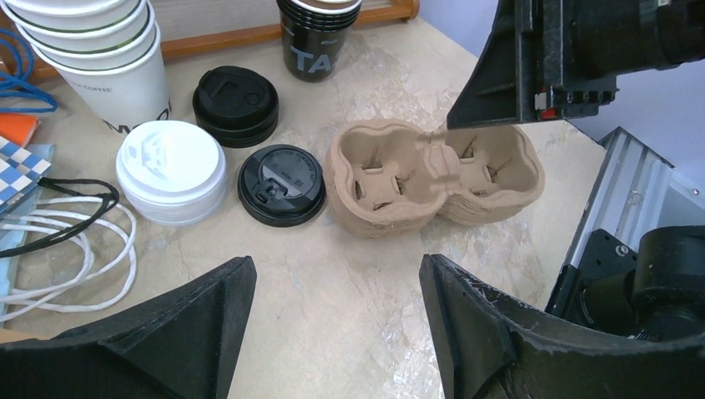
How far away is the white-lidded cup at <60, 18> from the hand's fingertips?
24 centimeters
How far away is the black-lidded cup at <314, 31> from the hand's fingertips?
29 centimeters
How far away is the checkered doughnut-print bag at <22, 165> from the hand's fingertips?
31 centimeters
